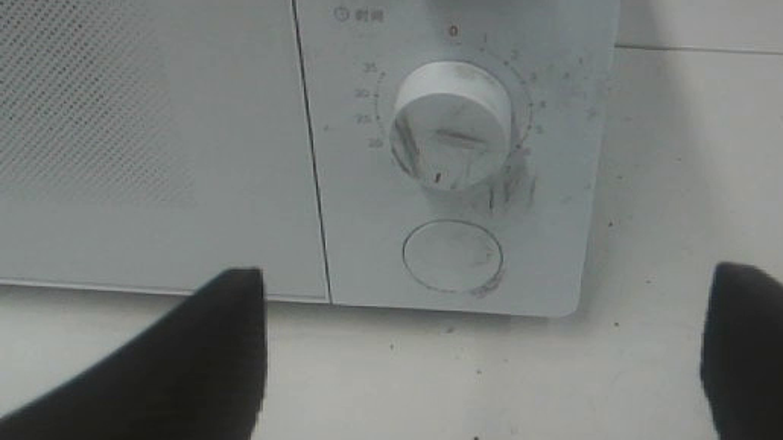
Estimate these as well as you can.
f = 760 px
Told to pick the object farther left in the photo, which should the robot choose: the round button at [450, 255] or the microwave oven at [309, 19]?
the microwave oven
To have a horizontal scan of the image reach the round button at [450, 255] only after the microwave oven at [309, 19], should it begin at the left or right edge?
left
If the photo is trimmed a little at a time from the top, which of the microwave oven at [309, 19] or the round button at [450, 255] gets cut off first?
the microwave oven
